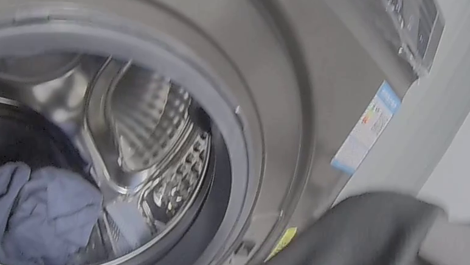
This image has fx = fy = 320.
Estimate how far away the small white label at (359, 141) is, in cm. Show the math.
True span ≈ 11.4 cm
Opposite edges: (341, 170), (393, 91)
Span in pixels = √((393 - 341)² + (170 - 91)²) = 95 px
Distance from the camera = focal length × true span / span in pixels = 320 × 11.4 / 95 = 38.4 cm
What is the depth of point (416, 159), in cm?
196.9
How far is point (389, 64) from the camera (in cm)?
32.5
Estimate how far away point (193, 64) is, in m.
0.214
